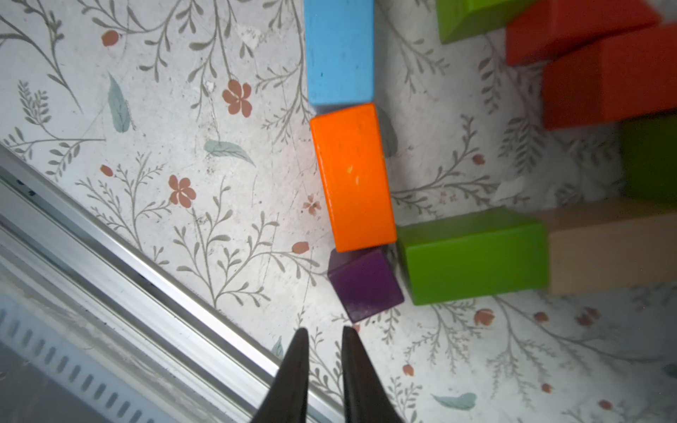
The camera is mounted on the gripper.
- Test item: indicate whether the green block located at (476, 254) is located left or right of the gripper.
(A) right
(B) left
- A
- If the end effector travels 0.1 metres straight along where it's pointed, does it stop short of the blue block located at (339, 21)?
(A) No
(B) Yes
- A
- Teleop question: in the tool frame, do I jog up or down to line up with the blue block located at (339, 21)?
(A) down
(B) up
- B
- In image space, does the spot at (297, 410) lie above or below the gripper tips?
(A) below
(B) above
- A
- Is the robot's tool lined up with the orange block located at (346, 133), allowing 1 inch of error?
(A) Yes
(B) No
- B
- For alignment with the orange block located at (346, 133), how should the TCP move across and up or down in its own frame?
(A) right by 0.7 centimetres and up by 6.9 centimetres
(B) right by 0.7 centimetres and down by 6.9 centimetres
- A
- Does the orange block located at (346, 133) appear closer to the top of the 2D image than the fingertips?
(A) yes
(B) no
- A
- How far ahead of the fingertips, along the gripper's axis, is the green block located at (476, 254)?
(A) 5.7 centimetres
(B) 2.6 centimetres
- B
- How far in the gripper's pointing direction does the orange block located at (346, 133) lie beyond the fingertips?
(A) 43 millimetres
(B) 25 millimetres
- A
